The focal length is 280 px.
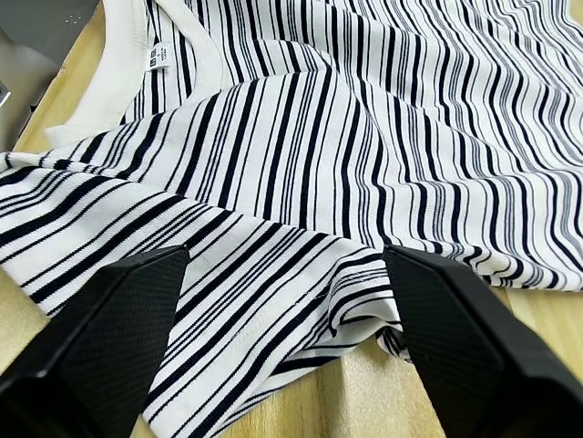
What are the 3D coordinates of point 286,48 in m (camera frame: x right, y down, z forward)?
(-0.003, -0.133, 0.197)

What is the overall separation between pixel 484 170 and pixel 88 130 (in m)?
0.235

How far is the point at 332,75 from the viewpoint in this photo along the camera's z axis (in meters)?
0.188

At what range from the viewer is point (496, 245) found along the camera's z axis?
5.85 inches

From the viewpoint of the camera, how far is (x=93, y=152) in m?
0.144

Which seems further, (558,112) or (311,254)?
(558,112)

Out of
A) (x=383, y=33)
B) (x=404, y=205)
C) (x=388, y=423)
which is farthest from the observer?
(x=383, y=33)

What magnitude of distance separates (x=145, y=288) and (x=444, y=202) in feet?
0.504

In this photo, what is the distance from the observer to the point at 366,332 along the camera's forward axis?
0.392ft

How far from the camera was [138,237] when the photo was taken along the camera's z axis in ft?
0.421

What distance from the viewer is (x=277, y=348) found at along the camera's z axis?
0.385 ft

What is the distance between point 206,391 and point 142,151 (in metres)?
0.122

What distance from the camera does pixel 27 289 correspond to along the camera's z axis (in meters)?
0.114

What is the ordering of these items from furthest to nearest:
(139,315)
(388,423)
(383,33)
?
(383,33) > (388,423) > (139,315)

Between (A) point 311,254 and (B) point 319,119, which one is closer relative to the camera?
(A) point 311,254

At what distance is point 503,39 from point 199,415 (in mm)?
364

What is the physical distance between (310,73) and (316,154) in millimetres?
65

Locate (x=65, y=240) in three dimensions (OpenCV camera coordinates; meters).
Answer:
(-0.101, 0.002, 0.124)

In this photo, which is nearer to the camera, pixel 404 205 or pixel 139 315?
pixel 139 315

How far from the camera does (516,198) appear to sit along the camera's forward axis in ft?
0.526

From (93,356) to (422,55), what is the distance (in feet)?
0.864

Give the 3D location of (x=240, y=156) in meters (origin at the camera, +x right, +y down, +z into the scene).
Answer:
(-0.028, -0.044, 0.154)

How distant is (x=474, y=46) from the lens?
236mm
